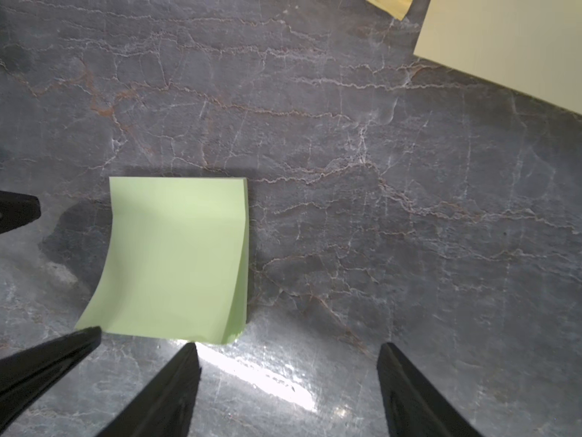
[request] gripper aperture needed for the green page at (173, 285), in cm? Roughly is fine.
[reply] About 8 cm, judging by the image.
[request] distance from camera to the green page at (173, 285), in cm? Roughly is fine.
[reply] The green page at (173, 285) sits about 14 cm away.
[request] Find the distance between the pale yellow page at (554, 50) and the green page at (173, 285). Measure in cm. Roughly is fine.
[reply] Around 23 cm, point to point.
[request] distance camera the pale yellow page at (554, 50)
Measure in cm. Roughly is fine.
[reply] That's 13 cm.
